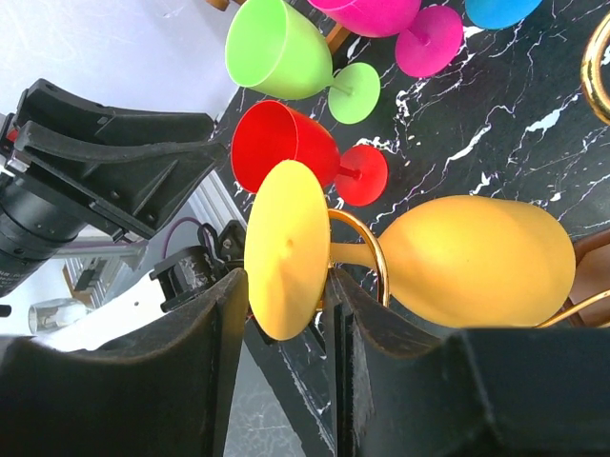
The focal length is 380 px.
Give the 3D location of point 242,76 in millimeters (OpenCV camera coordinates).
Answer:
(-61, -150, 361)

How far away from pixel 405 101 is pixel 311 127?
158 mm

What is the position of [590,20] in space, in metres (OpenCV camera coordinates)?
(0.240, -0.178, 0.313)

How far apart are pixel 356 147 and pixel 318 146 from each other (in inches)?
5.85

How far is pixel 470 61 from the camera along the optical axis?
374 mm

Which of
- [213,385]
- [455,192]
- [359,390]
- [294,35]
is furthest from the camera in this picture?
[455,192]

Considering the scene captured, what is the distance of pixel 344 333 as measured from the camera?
9.0cm

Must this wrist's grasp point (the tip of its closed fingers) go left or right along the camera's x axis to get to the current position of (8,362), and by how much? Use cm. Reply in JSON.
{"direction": "left", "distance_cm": 1.8}

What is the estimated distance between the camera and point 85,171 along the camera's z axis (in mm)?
229

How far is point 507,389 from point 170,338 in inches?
2.55

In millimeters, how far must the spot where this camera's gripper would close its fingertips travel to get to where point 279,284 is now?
11

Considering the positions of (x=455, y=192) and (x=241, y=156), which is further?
(x=455, y=192)

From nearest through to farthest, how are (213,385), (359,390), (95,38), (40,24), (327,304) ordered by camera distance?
(359,390)
(213,385)
(327,304)
(40,24)
(95,38)

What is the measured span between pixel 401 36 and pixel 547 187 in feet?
0.745

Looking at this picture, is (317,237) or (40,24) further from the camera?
(40,24)

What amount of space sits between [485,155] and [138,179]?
1.024 ft

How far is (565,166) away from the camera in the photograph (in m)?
0.323

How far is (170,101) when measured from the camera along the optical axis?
2.030 ft

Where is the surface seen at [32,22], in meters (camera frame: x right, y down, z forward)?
(-0.326, -0.251, 0.443)

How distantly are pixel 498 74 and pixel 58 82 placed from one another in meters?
0.550

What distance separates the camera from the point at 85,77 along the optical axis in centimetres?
52.2

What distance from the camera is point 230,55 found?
36.2 cm

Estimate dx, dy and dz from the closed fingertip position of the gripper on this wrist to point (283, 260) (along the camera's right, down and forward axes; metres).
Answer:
(-0.001, -0.005, 0.009)

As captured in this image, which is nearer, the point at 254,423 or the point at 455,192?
the point at 455,192

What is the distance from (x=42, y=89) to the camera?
244 mm

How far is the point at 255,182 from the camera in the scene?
0.354 metres

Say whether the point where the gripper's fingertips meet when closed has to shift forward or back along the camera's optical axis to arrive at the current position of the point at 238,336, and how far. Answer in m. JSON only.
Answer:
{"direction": "back", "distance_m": 0.019}
